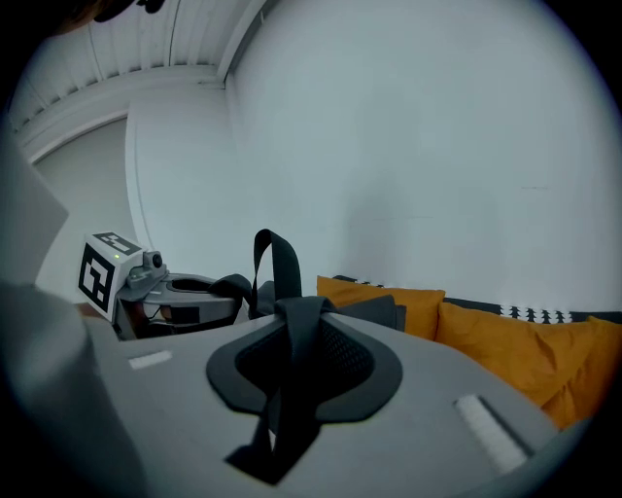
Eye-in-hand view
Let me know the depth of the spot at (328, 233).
Approximately 768 millimetres.
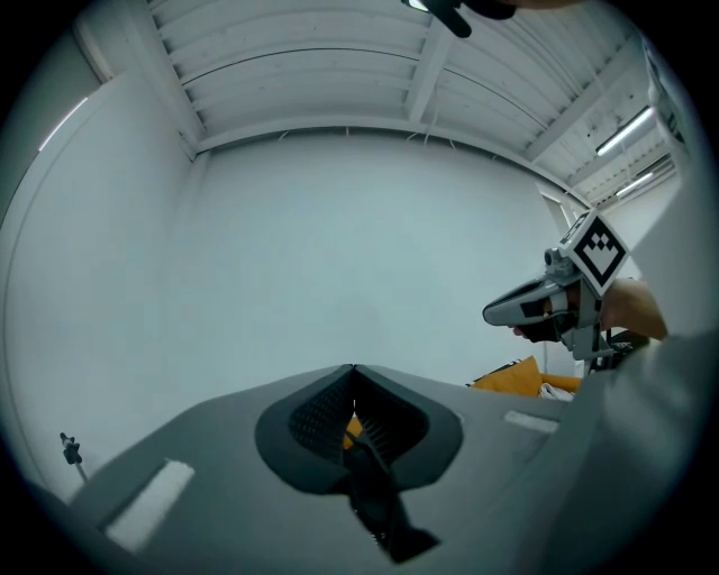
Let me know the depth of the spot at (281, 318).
Approximately 857 millimetres.
